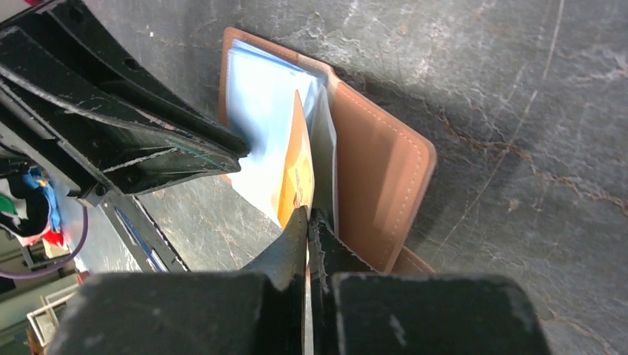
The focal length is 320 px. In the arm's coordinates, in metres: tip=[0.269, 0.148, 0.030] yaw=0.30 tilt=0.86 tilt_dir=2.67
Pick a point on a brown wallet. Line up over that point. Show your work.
Brown wallet: at (386, 155)
Going straight down, the gripper lands at: (332, 202)
Offset right in the image ~ 0.028 m
Offset up in the image ~ 0.029 m
Image right, in the arm's axes = (cos(yaw), sin(yaw)) = (cos(0.30), sin(0.30)) = (0.955, 0.296)
Image up, in the arm's axes = (-sin(yaw), cos(yaw)) = (-0.296, 0.955)
Move = offset right * image right + offset up * image up = 0.028 * (0.955, 0.296) + 0.029 * (-0.296, 0.955) = (0.018, 0.036) m
Goal = tip + move = (0.269, 0.148) + (0.018, 0.036) = (0.287, 0.184) m
Distance to move = sqrt(0.018**2 + 0.036**2) = 0.040 m
Lined up before moving (within 0.02 m)? 0.040 >= 0.02, so no
